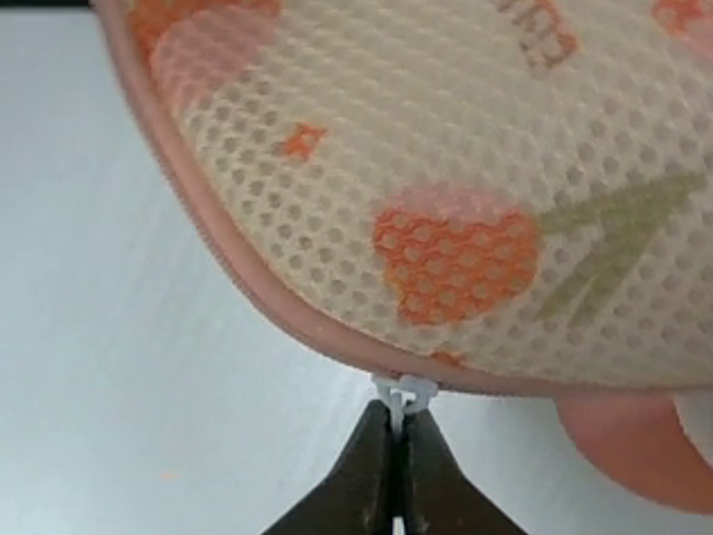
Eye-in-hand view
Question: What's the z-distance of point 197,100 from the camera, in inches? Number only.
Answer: 5.1

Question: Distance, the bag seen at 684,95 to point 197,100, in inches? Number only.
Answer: 2.6

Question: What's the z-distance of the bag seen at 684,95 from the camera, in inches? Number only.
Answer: 4.2

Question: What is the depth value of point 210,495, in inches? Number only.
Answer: 8.0

